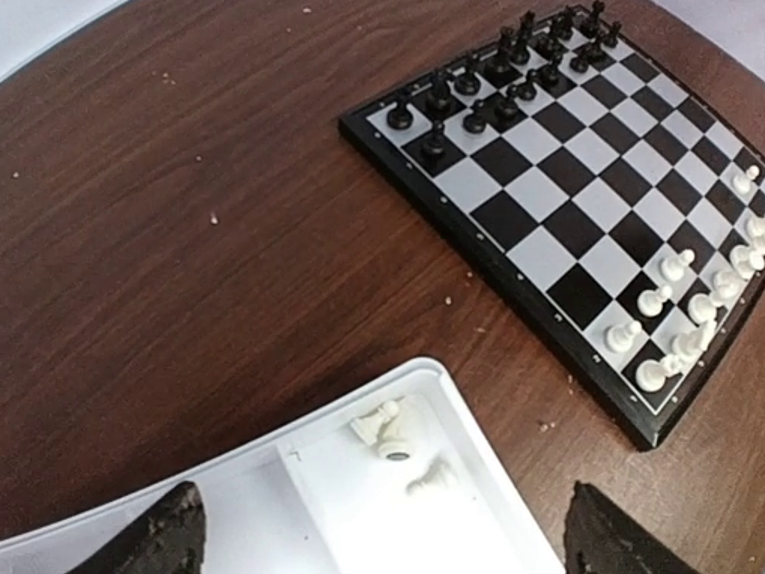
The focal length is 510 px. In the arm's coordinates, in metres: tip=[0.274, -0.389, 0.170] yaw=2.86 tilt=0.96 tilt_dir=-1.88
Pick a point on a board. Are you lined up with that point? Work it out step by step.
Board: at (567, 202)
Where the gripper would land, going straight down: (371, 520)
Offset right in the picture ≈ 0.120 m
Offset up in the picture ≈ 0.183 m
Picture right, in the arm's axes = (cos(yaw), sin(yaw)) = (cos(2.86), sin(2.86)) = (-0.961, 0.278)
Picture up, in the arm's axes = (-sin(yaw), cos(yaw)) = (-0.278, -0.961)
Move = offset right · picture right + offset up · picture up = 0.120 · (-0.961, 0.278) + 0.183 · (-0.278, -0.961) = (-0.166, -0.143) m
Target = tip + move = (0.274, -0.389) + (-0.166, -0.143) = (0.108, -0.532) m
Length of the move = √((-0.166)² + (-0.143)²) = 0.219 m
Lined up (within 0.02 m)? 0.219 ≥ 0.02, so no
